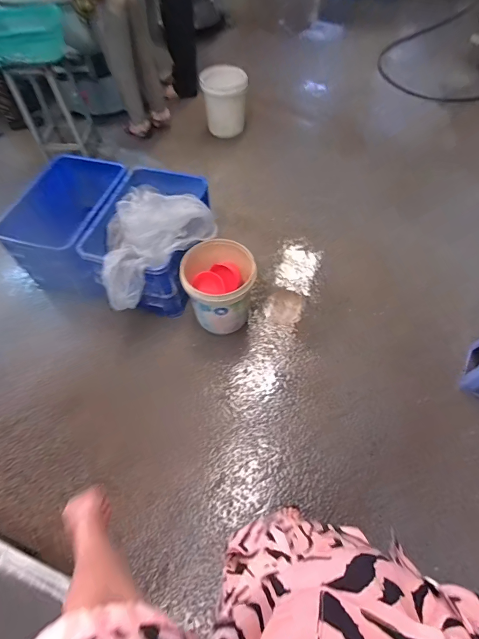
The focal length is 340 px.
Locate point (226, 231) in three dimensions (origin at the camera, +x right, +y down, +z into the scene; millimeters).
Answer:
(-75, -525, 2044)

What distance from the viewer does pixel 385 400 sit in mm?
1499

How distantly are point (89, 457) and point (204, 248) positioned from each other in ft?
3.18

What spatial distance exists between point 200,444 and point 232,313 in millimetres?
555

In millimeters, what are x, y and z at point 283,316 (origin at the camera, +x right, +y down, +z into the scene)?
(217, -14, 1676)

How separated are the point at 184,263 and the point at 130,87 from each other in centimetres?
156.1

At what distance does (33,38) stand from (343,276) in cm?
221.6

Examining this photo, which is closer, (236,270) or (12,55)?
(236,270)

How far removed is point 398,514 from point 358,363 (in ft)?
1.96

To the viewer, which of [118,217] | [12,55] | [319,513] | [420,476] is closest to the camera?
[319,513]

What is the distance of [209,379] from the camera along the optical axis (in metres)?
1.53

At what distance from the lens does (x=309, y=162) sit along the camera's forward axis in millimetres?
2180

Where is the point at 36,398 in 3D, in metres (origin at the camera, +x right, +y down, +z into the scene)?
(-0.893, 0.346, 1.505)

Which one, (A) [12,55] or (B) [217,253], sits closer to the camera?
(B) [217,253]

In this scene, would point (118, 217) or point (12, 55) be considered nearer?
point (118, 217)

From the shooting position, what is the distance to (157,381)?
157.1cm

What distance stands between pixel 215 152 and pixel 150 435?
1.82 m

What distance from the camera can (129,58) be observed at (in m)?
2.07

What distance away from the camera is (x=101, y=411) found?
59.61 inches

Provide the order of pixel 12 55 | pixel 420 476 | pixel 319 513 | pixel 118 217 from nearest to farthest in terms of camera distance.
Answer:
pixel 319 513, pixel 420 476, pixel 118 217, pixel 12 55

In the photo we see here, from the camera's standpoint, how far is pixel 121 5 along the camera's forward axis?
1.81 metres

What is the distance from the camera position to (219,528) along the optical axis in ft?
3.92

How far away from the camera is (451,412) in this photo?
1.43 m
